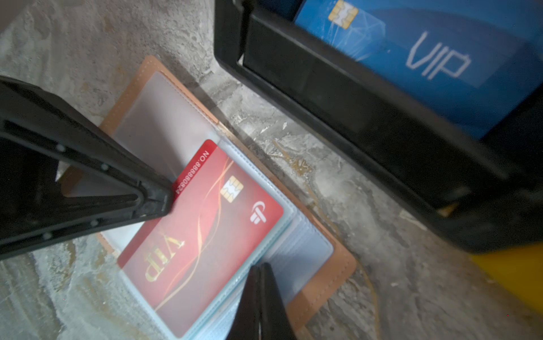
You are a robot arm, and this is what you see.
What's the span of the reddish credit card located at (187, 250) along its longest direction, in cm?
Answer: 9.0 centimetres
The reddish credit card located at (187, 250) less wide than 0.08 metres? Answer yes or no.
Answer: yes
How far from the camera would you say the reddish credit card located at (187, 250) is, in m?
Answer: 0.104 metres
